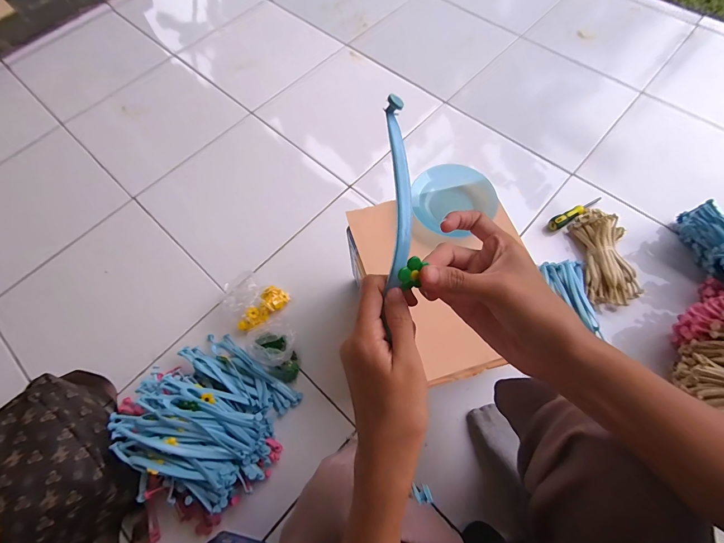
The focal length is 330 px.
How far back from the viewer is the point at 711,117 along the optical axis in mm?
1059

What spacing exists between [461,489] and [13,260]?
3.784 ft

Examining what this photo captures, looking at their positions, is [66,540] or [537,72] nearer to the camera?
[66,540]

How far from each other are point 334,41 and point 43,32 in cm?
94.3

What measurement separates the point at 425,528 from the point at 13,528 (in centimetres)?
57.4

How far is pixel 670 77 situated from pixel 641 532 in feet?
4.465

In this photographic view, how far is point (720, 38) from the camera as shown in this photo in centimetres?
97.2

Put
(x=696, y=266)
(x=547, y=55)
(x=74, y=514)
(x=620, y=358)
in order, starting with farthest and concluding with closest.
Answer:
(x=547, y=55)
(x=696, y=266)
(x=74, y=514)
(x=620, y=358)

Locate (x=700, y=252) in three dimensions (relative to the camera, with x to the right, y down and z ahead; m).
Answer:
(0.697, -0.040, 0.687)

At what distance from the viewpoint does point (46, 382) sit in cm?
56.0

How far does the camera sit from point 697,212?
65.7cm

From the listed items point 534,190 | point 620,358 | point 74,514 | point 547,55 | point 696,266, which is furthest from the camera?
point 547,55

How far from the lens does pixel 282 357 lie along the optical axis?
2.062ft

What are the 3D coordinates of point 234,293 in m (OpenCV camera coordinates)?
(-0.269, 0.047, 0.707)

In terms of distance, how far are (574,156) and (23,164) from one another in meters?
1.764

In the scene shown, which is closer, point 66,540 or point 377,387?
point 377,387

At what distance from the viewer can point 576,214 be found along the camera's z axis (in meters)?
0.754

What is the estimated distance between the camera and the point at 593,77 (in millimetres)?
996

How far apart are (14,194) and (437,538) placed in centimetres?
123.3

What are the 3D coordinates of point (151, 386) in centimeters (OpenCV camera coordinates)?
(-35.1, 19.2, 55.5)

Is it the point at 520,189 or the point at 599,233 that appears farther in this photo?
the point at 520,189

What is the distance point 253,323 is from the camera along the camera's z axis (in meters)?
0.693

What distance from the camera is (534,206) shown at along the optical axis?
36.86 inches
